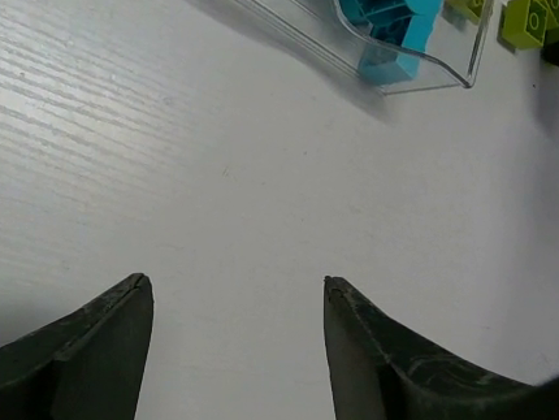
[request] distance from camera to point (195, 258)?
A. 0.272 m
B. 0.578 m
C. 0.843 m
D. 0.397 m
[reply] A
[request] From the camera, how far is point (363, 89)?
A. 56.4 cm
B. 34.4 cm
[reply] B
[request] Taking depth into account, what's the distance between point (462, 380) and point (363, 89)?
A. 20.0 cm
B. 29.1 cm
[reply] B
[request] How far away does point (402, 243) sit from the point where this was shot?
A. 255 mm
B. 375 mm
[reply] B
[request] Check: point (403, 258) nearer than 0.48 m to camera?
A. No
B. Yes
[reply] B
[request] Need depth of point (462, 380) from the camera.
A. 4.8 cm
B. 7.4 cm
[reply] B
